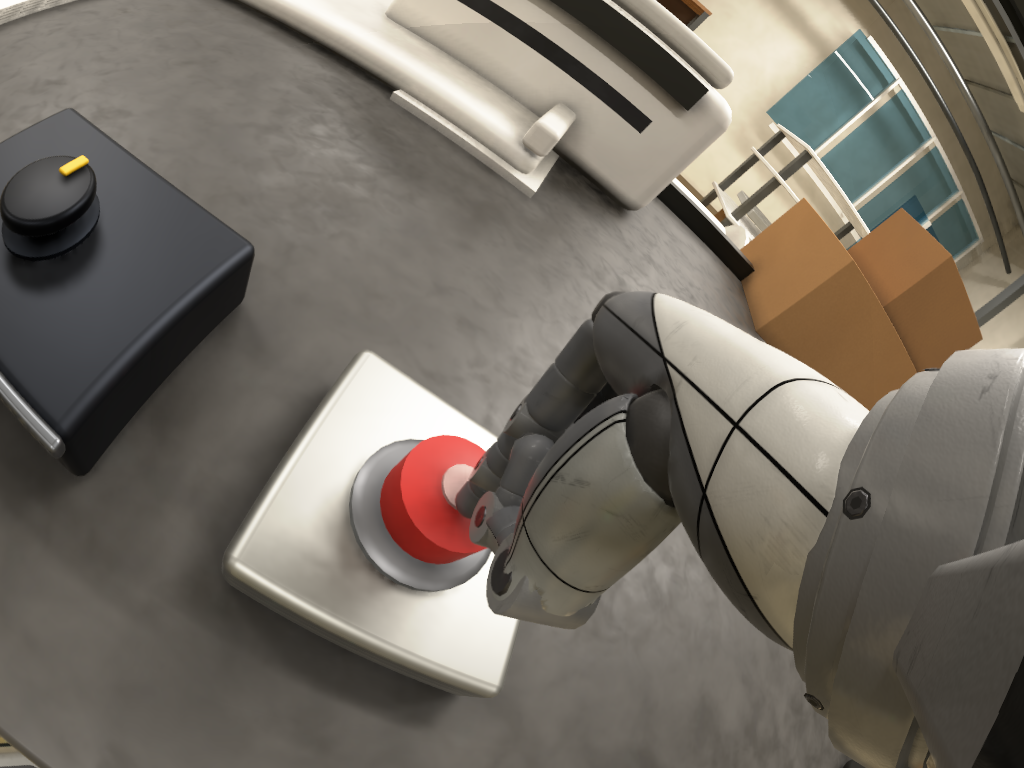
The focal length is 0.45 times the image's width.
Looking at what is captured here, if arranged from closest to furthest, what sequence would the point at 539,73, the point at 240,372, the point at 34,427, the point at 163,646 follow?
the point at 34,427 → the point at 163,646 → the point at 240,372 → the point at 539,73

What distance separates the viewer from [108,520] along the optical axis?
15.9cm

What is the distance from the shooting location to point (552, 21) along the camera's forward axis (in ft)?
1.831

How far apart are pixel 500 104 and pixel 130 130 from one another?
512 millimetres

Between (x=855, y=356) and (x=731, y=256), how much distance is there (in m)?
0.401

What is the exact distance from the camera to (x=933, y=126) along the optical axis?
3678mm

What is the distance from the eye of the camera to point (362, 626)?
17.6 centimetres

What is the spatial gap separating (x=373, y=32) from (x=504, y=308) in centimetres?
50.2

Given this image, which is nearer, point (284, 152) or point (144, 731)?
point (144, 731)

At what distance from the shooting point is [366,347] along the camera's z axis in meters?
0.311

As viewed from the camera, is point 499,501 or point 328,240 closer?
point 499,501

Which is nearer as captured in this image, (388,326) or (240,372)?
(240,372)

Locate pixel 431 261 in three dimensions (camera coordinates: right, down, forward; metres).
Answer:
(-0.072, -0.110, 0.398)

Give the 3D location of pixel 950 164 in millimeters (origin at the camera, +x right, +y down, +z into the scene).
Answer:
(5960, -2983, 3695)

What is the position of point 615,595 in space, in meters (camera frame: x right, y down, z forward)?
(0.080, 0.164, 0.325)

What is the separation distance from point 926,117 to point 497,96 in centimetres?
713.1

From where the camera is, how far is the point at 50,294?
0.139 meters

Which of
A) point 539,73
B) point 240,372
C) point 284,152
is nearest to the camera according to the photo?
point 240,372

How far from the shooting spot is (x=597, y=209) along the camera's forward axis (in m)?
0.709

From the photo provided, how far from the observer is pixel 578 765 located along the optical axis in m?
0.229

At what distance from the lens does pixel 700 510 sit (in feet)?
0.217

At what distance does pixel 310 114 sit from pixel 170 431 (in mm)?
383

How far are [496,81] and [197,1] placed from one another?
516 mm
